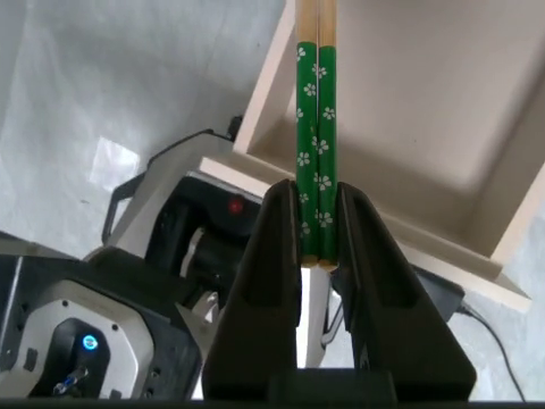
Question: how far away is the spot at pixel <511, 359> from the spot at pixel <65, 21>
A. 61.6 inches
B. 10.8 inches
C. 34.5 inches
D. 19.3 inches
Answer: A

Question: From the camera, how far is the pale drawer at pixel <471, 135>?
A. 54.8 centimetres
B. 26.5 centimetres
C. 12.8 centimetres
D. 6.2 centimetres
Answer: A

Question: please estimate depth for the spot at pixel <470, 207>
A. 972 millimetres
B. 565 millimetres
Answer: B

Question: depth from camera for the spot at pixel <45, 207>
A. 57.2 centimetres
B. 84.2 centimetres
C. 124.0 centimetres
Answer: C

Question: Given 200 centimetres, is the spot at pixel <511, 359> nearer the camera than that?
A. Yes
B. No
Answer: A

